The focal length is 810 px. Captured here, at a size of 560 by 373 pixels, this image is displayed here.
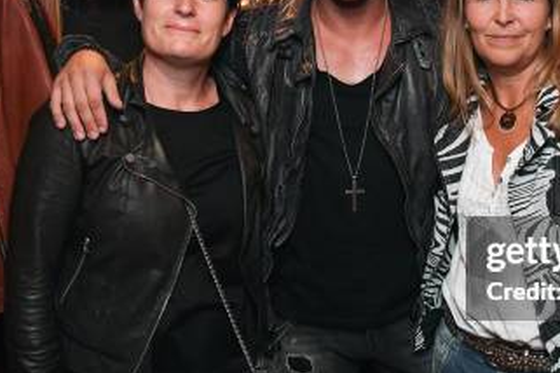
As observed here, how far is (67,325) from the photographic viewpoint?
5.31 ft

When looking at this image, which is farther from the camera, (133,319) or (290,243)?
(290,243)

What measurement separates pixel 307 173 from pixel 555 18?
65 centimetres

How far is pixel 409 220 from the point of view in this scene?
1.82 meters

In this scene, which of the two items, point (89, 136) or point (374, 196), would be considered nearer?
point (89, 136)

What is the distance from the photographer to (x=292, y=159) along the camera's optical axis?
1812 mm

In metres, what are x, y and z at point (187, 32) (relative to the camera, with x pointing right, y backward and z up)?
(-0.17, -1.54, 0.29)

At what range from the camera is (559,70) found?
59.4 inches

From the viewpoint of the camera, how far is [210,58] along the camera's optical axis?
1.62 meters

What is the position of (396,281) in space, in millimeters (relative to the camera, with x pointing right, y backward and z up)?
(268, -1849, -218)

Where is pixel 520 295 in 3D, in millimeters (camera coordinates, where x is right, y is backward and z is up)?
(450, -1486, -205)

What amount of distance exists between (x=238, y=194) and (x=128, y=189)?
0.70 feet

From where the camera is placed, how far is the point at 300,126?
1819mm

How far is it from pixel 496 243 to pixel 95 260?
760 mm

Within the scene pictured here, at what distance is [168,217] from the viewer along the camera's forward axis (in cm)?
155

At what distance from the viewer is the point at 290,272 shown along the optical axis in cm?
191

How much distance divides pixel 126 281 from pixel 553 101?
862mm

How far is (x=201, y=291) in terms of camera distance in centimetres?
161

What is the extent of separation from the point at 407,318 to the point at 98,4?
9.40 feet

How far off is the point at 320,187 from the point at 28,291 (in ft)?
2.12

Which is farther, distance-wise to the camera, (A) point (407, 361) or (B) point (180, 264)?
(A) point (407, 361)
